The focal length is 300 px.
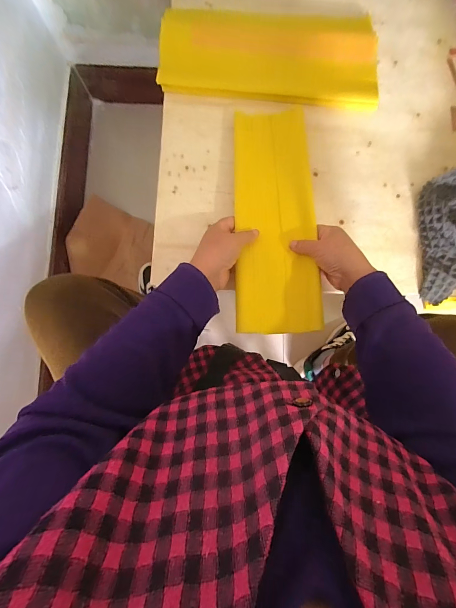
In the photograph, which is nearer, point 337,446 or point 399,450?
point 337,446

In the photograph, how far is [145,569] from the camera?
14.6cm

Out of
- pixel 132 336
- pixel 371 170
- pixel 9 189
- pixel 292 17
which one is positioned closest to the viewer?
pixel 132 336

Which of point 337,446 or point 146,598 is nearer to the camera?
point 146,598

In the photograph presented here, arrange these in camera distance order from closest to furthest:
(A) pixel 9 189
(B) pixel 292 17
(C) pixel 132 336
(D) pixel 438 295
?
(C) pixel 132 336
(D) pixel 438 295
(B) pixel 292 17
(A) pixel 9 189

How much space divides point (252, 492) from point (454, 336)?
40.9cm

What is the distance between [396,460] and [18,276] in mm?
765

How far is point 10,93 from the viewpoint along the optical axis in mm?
679

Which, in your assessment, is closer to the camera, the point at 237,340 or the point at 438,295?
the point at 438,295

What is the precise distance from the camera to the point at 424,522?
170 mm

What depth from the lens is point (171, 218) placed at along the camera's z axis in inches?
19.09

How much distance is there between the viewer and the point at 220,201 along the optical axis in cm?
49.1

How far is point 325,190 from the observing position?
0.486 m

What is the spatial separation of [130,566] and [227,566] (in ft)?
0.155

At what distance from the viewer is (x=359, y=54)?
0.514 metres

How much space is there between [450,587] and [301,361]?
0.693 m

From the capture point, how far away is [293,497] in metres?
0.191

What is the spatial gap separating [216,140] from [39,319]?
15.10 inches

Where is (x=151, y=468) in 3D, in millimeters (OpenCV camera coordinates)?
(-49, 108, 202)

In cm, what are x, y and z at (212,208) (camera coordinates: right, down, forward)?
(-2.2, -15.3, 49.0)

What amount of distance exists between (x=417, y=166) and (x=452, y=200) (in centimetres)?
8.2

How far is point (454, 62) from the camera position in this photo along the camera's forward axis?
1.689 ft

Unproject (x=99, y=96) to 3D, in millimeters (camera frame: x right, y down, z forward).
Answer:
(-388, -638, 969)
